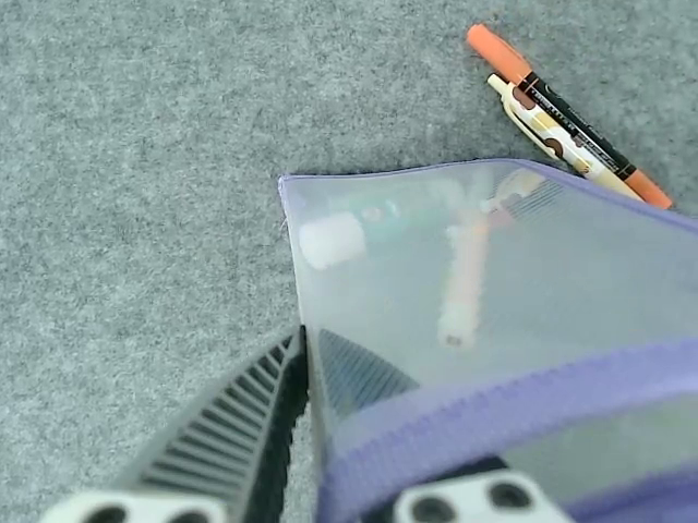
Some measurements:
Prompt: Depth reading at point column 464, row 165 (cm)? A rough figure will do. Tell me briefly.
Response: About 26 centimeters.

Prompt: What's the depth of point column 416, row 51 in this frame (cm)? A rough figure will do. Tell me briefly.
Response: The depth is 27 centimeters.

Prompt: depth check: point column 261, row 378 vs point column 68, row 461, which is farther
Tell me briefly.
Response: My answer is point column 68, row 461.

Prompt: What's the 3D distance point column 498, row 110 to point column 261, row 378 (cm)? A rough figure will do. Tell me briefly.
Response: Around 22 centimeters, point to point.

